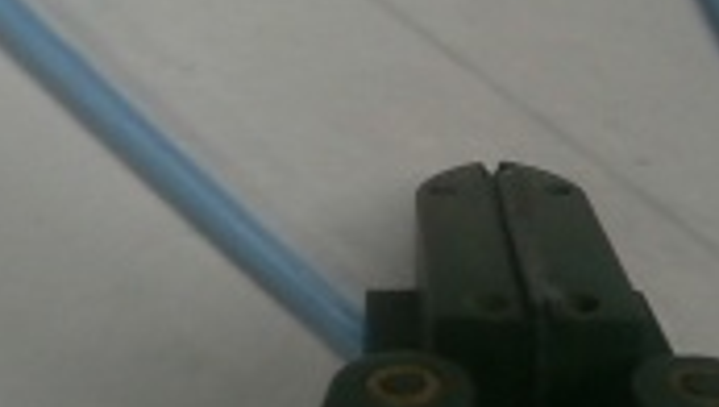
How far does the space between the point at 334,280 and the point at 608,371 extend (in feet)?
0.15

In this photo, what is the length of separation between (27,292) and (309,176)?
3.7 centimetres

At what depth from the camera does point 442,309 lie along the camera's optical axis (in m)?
0.07

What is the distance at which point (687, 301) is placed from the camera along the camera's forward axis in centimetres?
11.1

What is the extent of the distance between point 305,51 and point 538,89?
0.03 m

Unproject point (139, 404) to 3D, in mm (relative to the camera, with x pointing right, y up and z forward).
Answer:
(-26, -24, 110)

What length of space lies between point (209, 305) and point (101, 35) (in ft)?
0.12

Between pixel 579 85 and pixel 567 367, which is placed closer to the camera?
pixel 567 367

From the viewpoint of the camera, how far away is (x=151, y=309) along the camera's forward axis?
0.11 meters

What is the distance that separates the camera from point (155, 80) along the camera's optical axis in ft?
0.38

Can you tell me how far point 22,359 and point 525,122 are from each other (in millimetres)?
69

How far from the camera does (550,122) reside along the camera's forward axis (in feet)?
0.38

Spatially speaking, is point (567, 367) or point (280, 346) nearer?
point (567, 367)

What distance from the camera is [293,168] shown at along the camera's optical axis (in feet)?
0.38

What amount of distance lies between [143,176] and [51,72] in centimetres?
1.8

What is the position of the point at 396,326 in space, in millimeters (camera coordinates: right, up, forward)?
(4, -11, 83)

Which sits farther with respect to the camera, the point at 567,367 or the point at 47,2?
the point at 47,2

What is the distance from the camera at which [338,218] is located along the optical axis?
0.373 ft

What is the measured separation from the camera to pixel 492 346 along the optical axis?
2.85 inches

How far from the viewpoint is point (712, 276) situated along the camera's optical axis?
111 mm

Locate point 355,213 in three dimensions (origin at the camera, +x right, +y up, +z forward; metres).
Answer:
(0.000, -0.001, 0.114)
